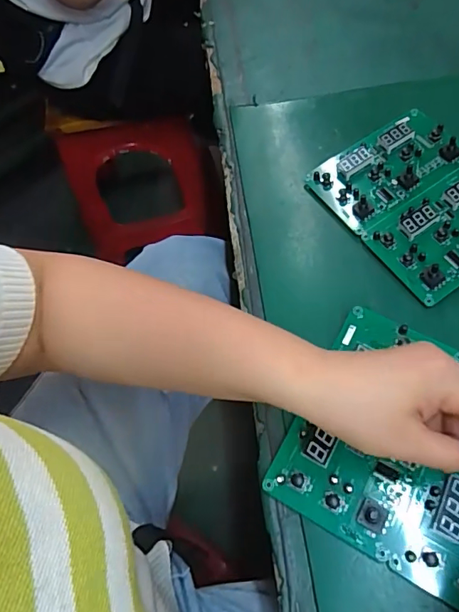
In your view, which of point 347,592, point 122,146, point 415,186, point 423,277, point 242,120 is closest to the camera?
point 347,592

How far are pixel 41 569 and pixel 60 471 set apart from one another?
0.145 ft

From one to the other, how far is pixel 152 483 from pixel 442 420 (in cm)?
33.2

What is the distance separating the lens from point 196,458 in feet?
3.489

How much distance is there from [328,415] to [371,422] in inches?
0.96

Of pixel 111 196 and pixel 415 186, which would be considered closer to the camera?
pixel 415 186

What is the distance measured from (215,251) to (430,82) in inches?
14.78

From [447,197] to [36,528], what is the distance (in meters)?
0.439

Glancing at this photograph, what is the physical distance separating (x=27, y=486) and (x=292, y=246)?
326 mm

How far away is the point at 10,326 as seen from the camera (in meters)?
0.303

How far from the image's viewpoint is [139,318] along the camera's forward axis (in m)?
0.324

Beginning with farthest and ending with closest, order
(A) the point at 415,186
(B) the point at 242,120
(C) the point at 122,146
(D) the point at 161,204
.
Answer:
(D) the point at 161,204 → (C) the point at 122,146 → (B) the point at 242,120 → (A) the point at 415,186

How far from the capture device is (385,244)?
0.457 metres

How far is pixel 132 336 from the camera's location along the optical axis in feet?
1.065

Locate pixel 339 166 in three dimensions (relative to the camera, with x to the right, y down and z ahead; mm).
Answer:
(122, -155, 499)

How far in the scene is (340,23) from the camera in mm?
675

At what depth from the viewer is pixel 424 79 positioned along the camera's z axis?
0.597 metres

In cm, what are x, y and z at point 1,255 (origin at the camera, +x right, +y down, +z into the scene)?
(-14.2, -3.4, 32.1)

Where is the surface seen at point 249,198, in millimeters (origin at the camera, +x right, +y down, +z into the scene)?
(24, -122, 520)

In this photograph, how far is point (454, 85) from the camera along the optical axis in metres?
0.593

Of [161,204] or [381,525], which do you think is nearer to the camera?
[381,525]

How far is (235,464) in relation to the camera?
1.089 m

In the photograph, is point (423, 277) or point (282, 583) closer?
point (282, 583)
